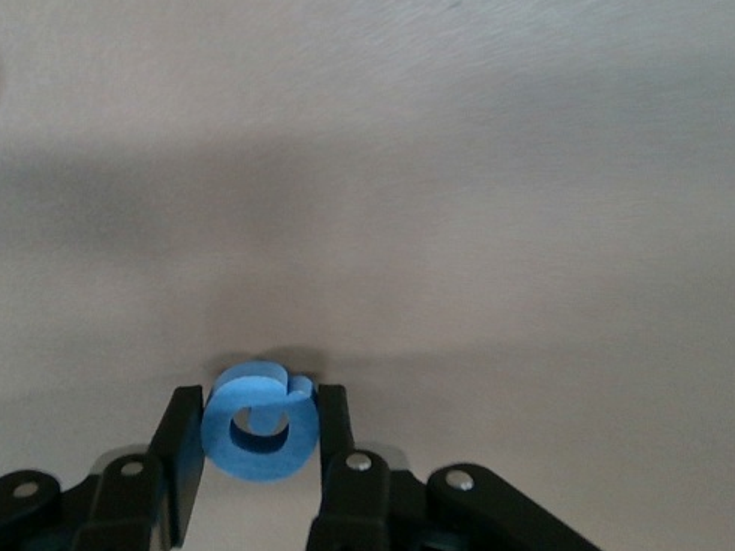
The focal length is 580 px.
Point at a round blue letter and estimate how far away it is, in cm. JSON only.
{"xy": [255, 421], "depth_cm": 15.2}
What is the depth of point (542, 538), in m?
0.092
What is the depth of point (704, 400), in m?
0.167
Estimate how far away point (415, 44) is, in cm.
14.8
